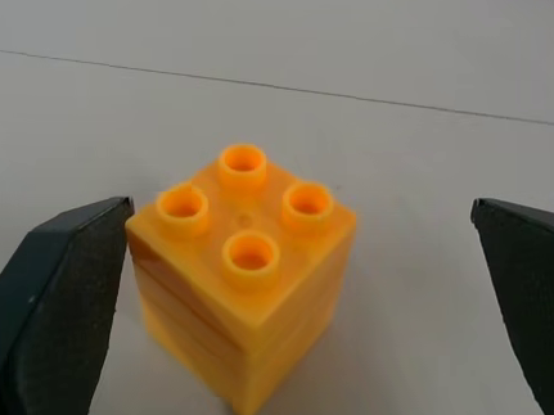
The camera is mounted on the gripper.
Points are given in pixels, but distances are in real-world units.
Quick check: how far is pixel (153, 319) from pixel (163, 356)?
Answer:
Approx. 0.9cm.
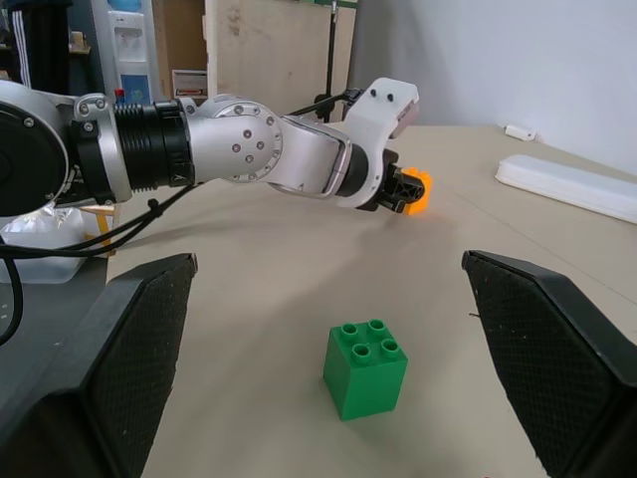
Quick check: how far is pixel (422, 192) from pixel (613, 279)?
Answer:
Approx. 18.5cm.
